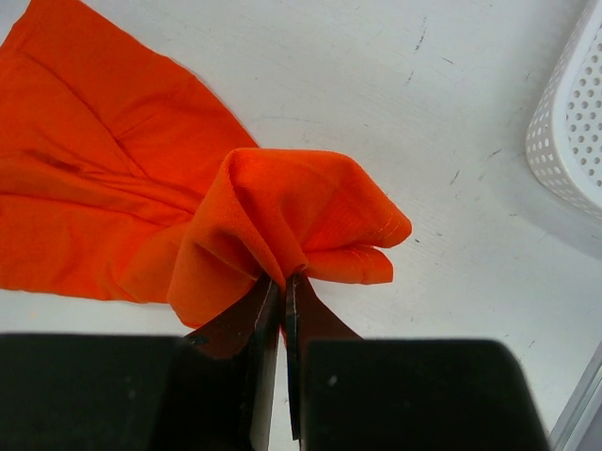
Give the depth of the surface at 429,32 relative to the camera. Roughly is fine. 35cm
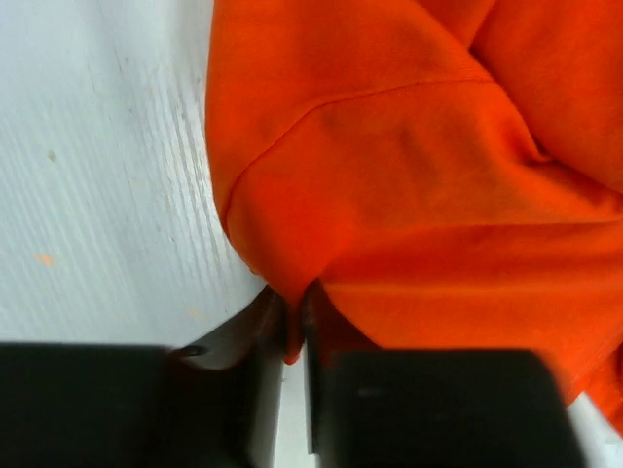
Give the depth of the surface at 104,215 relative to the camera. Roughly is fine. 14cm
